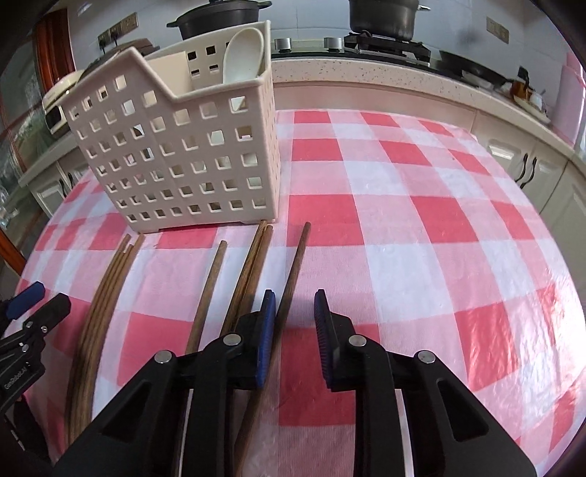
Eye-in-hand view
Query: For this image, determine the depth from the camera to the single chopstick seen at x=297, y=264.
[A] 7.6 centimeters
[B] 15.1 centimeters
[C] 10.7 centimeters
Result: [B]
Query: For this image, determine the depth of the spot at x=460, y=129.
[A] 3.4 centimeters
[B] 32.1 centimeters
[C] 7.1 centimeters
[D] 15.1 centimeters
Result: [B]
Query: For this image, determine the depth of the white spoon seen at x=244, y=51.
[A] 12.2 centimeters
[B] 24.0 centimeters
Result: [A]
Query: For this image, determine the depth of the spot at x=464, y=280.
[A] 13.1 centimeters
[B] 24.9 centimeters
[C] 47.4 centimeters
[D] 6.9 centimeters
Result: [A]
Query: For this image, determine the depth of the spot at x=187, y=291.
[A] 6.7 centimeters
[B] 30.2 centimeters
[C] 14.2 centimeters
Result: [C]
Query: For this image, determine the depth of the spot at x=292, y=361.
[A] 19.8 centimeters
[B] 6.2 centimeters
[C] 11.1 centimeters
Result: [C]
